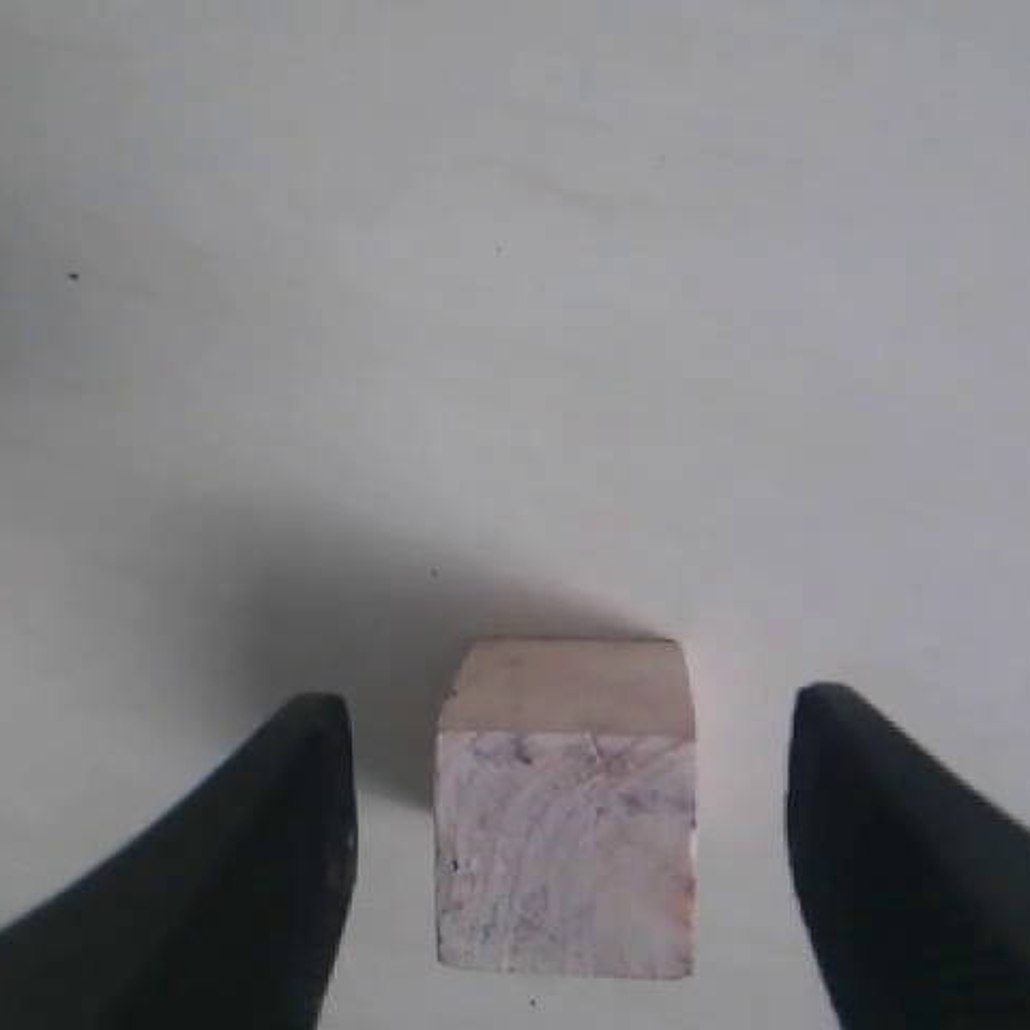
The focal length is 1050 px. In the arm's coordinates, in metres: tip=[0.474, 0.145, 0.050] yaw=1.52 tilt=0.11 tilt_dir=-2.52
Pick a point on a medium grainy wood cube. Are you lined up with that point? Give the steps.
Medium grainy wood cube: pixel (565, 788)
Where the gripper would land: (589, 550)
Offset right in the image ≈ -0.002 m
Offset up in the image ≈ -0.021 m
Image right, in the arm's axes = (cos(yaw), sin(yaw)) = (cos(1.52), sin(1.52)) = (0.051, 0.999)
Image up, in the arm's axes = (-sin(yaw), cos(yaw)) = (-0.999, 0.051)
Move = offset right × image right + offset up × image up = -0.002 × (0.051, 0.999) + (-0.021) × (-0.999, 0.051) = (0.021, -0.003) m
Goal = tip + move = (0.474, 0.145) + (0.021, -0.003) = (0.495, 0.142) m
Length of the move = √(0.021² + (-0.003)²) = 0.021 m
Lined up (within 0.02 m)? 0.021 ≥ 0.02, so no
